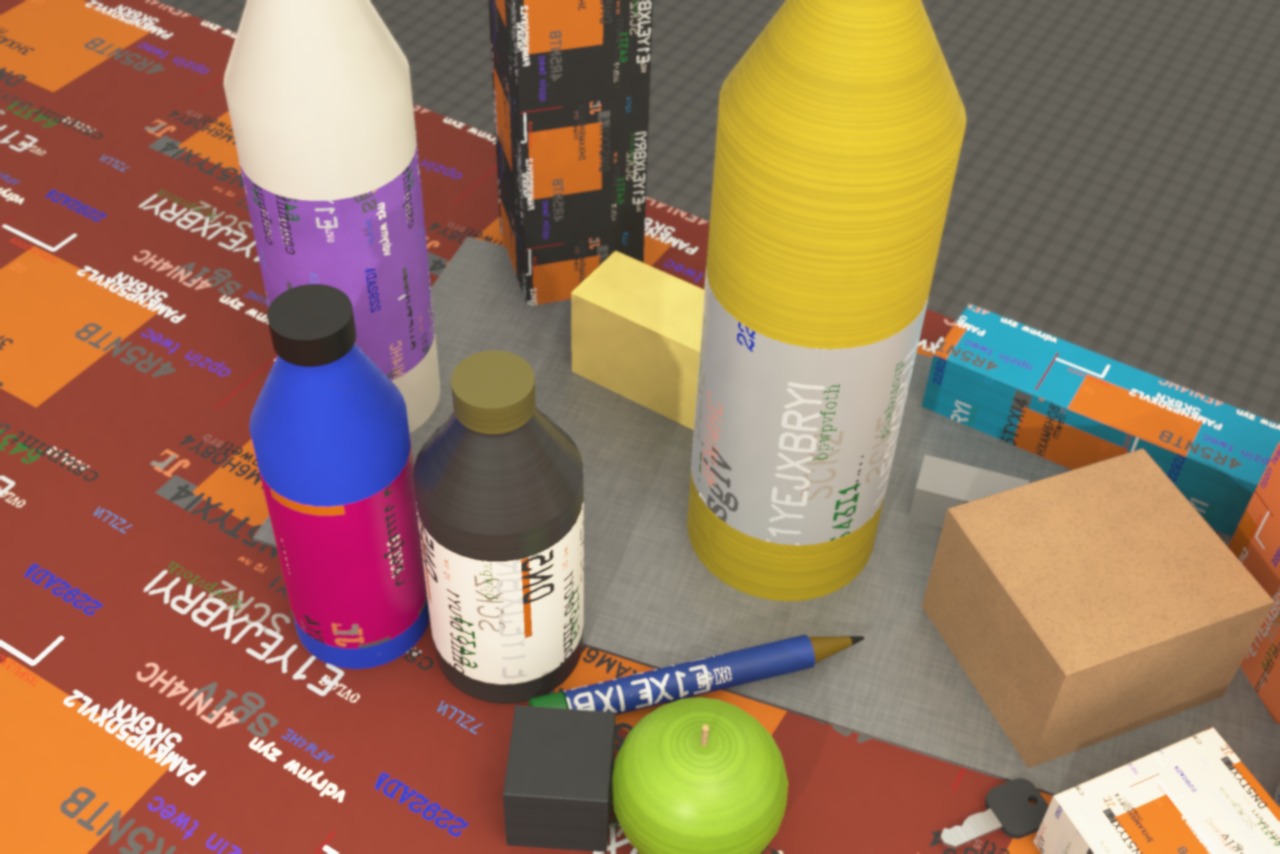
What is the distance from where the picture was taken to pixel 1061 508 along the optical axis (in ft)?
2.045

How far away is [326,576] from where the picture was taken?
595 mm

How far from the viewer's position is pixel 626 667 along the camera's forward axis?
647 mm

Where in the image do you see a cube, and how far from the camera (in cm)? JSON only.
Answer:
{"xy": [559, 778], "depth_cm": 56.4}

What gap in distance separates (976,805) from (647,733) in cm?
14.6

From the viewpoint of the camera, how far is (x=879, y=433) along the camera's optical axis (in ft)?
1.994

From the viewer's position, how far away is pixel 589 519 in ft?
2.302

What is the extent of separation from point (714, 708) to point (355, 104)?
0.276 m

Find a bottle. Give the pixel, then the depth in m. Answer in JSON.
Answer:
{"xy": [339, 485], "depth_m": 0.557}

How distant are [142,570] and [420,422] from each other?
14.8 cm

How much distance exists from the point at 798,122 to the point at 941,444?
28.0cm

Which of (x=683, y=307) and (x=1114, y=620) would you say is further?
(x=683, y=307)

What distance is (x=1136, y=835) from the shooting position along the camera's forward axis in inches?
21.84

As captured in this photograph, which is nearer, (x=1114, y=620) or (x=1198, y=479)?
(x=1114, y=620)

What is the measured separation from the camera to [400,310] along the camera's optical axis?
0.682 metres

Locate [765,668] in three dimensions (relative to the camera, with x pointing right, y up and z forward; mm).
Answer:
(53, -102, 633)

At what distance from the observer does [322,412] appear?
21.36 inches

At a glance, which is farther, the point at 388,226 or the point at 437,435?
the point at 388,226

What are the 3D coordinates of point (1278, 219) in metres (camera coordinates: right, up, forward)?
(0.951, 0.309, 2.231)
